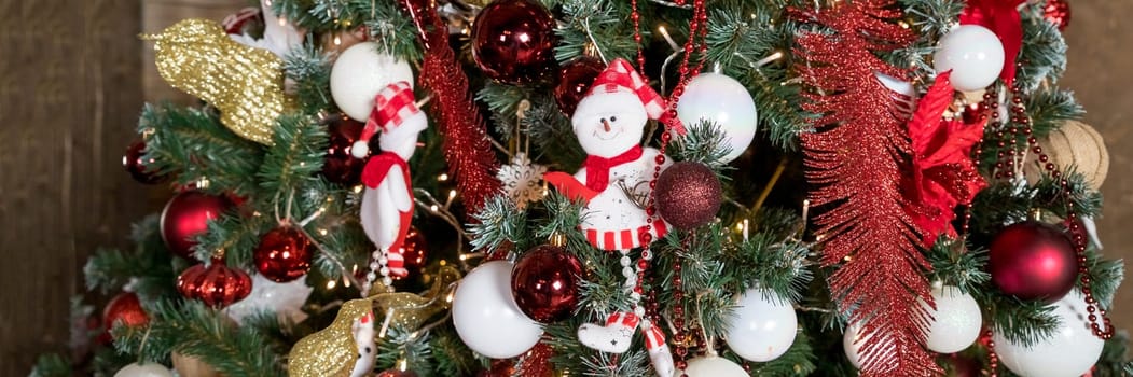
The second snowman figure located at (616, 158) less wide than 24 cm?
yes
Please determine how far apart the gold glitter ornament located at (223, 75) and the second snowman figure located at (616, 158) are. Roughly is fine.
43 cm
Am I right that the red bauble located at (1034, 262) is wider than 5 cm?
yes
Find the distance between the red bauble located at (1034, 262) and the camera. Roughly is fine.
106 cm
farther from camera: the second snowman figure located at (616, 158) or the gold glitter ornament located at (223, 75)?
the gold glitter ornament
